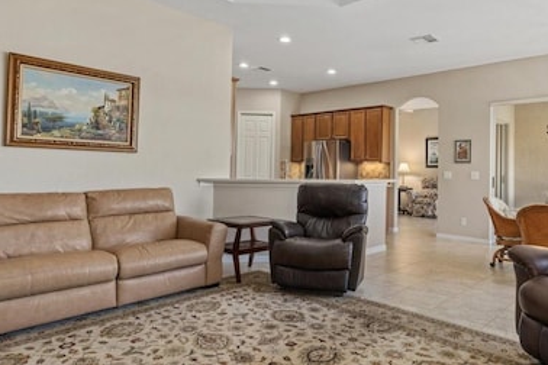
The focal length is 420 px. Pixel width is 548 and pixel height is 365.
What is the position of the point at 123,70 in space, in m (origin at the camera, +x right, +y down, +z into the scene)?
(-1.48, -1.13, 4.35)

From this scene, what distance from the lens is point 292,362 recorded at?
8.07 feet

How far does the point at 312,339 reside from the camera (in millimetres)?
2776

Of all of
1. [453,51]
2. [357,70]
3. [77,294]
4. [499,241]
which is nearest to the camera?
[77,294]

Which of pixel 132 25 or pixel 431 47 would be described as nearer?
pixel 132 25

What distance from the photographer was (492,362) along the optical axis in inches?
93.6

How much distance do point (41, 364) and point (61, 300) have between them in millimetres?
612

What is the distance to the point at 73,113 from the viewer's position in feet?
13.2

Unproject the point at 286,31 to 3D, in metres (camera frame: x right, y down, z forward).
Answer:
(0.17, -1.88, 5.12)

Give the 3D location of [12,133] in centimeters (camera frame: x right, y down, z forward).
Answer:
(-212, -41, 370)

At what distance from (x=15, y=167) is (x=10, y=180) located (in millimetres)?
112

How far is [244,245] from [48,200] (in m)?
1.84

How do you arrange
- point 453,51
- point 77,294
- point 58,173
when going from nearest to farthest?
point 77,294 < point 58,173 < point 453,51

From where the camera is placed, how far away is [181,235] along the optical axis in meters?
4.15

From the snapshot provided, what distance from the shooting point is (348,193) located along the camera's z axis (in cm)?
411

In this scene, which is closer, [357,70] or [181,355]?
[181,355]

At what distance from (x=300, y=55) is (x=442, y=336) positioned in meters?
4.60

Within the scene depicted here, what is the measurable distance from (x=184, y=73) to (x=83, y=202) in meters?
1.83

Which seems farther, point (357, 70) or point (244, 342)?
point (357, 70)

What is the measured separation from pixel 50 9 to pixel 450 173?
5.91 meters

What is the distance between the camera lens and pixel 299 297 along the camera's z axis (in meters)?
3.67

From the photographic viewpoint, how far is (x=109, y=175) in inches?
170

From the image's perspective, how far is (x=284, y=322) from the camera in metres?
3.10
